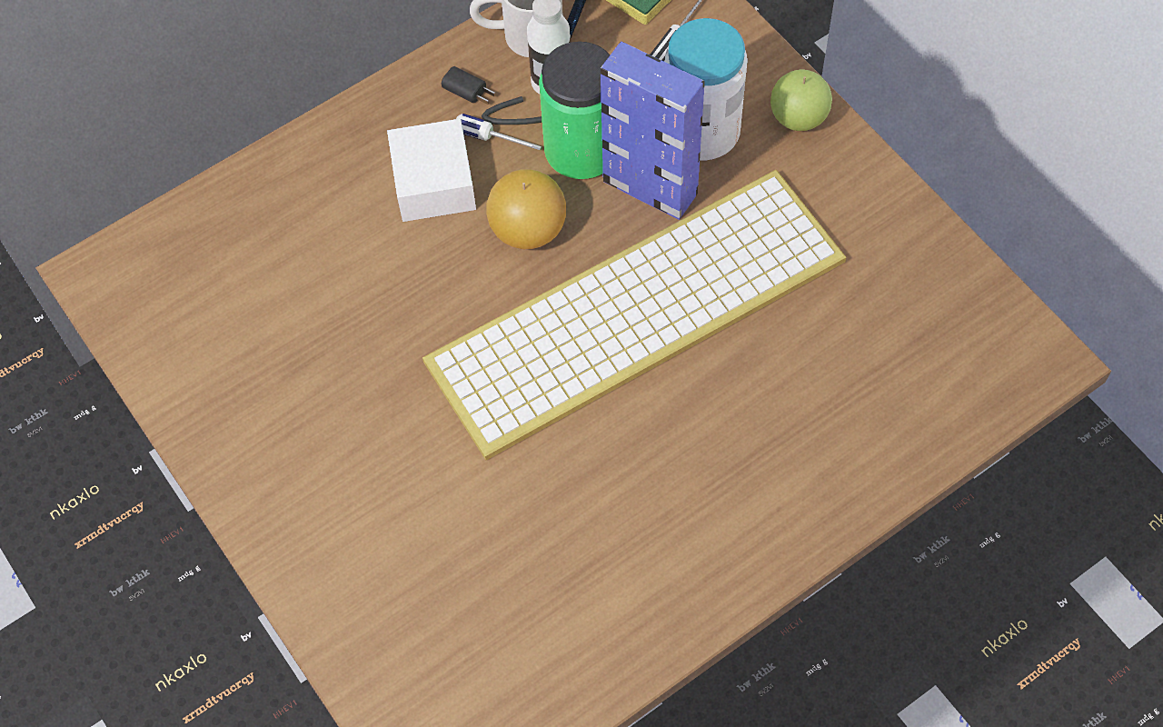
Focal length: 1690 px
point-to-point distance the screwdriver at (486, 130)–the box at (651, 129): 0.23 m
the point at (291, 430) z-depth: 1.70 m
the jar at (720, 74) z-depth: 1.71 m
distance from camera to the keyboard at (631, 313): 1.74 m
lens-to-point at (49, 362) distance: 2.54 m
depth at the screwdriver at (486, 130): 1.84 m
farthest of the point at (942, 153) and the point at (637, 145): the point at (942, 153)
